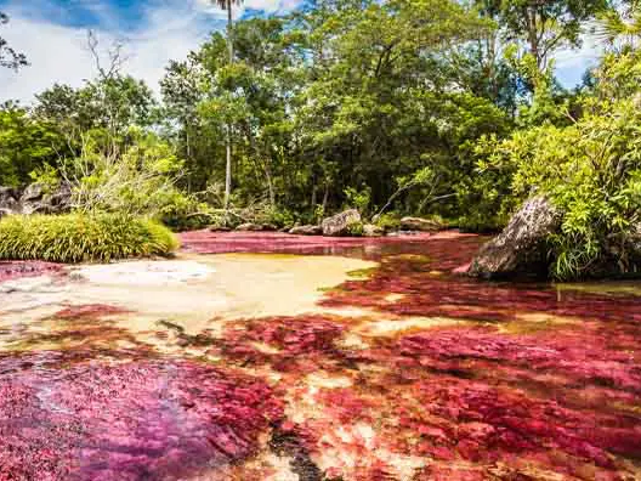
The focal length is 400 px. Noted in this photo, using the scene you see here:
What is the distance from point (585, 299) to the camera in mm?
3335

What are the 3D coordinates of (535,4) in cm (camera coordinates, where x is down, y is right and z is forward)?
(-1049, 959, 1740)

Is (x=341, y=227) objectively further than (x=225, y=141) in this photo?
No

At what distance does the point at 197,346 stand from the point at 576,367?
6.08 feet

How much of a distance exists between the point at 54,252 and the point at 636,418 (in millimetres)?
6907

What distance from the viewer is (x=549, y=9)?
686 inches

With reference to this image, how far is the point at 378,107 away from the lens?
53.4ft

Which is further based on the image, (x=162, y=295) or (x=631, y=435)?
(x=162, y=295)

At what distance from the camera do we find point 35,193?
11803 mm

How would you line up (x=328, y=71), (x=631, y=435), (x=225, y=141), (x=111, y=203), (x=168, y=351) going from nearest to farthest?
(x=631, y=435) → (x=168, y=351) → (x=111, y=203) → (x=328, y=71) → (x=225, y=141)

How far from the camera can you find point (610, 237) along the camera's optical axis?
14.2 ft

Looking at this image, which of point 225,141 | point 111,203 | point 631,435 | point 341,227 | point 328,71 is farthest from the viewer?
point 225,141

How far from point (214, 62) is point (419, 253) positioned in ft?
56.5

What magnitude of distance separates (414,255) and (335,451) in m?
6.35

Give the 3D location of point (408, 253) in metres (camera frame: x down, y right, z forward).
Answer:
(0.25, 1.74, 7.77)

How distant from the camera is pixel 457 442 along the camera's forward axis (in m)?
1.18

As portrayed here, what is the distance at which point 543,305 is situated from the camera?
3.11m

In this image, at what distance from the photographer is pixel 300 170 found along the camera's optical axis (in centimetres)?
2029

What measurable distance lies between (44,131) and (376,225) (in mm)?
20569

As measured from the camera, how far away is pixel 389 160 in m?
18.6

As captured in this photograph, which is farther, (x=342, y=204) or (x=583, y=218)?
(x=342, y=204)

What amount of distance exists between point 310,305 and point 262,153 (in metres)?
17.7

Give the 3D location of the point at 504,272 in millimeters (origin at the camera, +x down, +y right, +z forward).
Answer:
(366, 2106, 4489)
